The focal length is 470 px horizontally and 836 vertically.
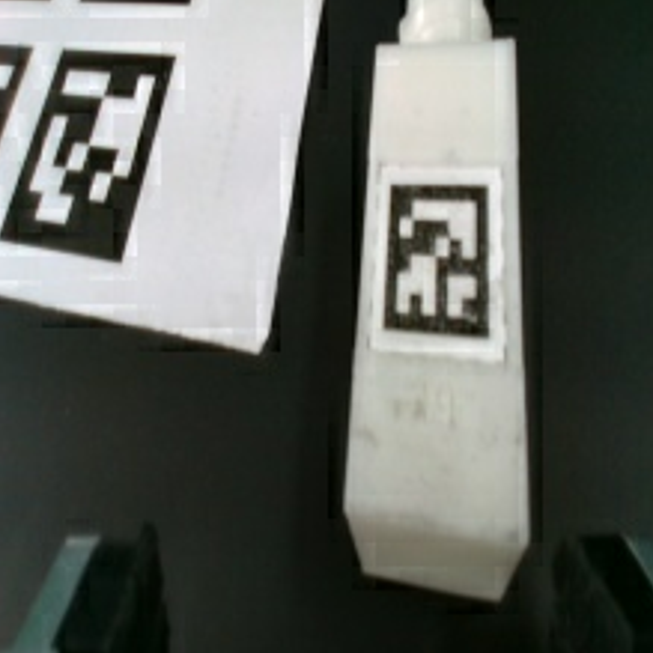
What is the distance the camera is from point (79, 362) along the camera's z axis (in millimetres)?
139

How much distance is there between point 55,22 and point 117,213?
6.7 cm

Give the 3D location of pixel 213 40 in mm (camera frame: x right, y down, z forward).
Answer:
(-40, -56, 166)

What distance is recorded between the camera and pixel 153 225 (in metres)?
0.148

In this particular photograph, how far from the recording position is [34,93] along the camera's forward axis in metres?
0.173

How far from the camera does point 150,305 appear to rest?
0.459 ft

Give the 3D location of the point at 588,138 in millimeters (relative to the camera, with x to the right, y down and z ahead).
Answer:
(73, -29, 130)

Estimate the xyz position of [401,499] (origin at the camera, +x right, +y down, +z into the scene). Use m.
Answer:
(0.013, 0.017, 0.082)

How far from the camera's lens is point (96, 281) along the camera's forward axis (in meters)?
0.146

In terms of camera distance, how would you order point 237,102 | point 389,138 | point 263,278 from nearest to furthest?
point 389,138
point 263,278
point 237,102

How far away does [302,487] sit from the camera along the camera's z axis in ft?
0.386

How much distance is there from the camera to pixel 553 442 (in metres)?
0.110

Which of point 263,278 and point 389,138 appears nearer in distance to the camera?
point 389,138

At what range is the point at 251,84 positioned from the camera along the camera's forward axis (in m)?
0.157

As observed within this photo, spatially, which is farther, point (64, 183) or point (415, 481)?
point (64, 183)

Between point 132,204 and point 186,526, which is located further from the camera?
point 132,204

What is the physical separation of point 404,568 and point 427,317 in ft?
0.100

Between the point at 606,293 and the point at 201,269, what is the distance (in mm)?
110

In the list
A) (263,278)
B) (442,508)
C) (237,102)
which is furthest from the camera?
(237,102)

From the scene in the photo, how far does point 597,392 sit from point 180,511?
0.340 ft

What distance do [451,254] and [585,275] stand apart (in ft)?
0.158

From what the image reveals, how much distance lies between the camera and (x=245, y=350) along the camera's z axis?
0.428 ft

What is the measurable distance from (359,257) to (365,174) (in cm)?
1.6
